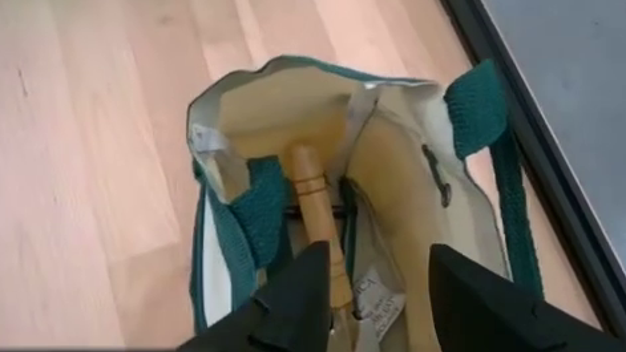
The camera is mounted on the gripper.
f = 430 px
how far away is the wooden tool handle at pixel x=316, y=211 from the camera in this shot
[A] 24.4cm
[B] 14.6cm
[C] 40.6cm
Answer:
A
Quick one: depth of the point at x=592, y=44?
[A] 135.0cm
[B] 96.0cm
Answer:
A
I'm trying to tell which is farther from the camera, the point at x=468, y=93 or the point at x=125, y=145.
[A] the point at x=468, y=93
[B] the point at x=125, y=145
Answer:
B
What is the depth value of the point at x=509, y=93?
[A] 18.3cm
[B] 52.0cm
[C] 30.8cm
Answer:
C
